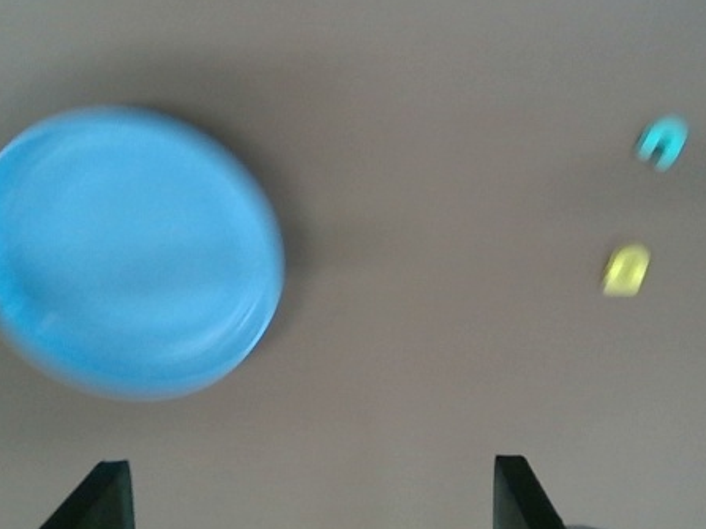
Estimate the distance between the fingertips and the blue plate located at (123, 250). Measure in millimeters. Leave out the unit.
290
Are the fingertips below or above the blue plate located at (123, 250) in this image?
below
